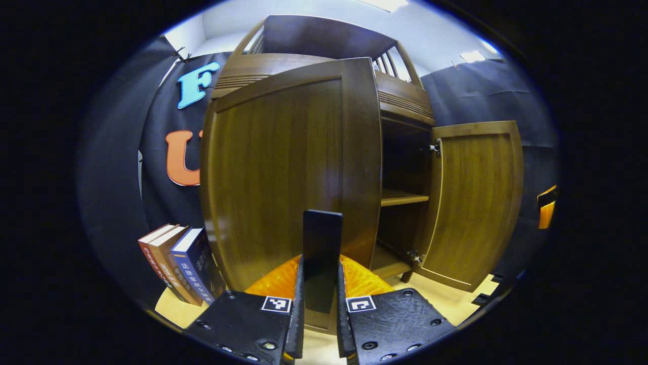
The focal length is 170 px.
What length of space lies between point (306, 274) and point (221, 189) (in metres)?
0.18

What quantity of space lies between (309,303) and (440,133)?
0.48m

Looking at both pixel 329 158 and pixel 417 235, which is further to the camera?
pixel 417 235

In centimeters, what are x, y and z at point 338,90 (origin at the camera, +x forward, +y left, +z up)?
(13.6, -1.7, 10.6)

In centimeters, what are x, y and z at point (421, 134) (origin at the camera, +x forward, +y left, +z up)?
(38.9, -29.3, 16.6)

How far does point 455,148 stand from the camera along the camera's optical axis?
28.9 centimetres

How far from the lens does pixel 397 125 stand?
14.07 inches

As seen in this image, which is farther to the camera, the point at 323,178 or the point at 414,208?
the point at 414,208

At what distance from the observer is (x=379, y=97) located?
30.0cm

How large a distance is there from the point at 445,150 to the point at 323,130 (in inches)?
14.38

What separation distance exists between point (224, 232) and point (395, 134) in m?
0.54

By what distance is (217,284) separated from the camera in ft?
1.00

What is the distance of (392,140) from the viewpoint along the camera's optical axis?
543mm

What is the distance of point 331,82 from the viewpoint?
13.6 centimetres

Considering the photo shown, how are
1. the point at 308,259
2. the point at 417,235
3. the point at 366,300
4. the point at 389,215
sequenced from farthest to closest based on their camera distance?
the point at 389,215, the point at 417,235, the point at 308,259, the point at 366,300

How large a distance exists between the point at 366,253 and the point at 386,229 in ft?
1.70

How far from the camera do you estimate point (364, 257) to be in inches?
5.48

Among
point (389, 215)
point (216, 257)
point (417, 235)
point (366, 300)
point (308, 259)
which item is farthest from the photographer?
point (389, 215)

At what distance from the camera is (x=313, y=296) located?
114 mm

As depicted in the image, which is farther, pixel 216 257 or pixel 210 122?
pixel 216 257

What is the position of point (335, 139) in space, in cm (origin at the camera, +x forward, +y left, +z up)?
(14.3, -1.3, 4.7)

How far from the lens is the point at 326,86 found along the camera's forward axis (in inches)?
5.50

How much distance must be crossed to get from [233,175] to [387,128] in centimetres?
40.1
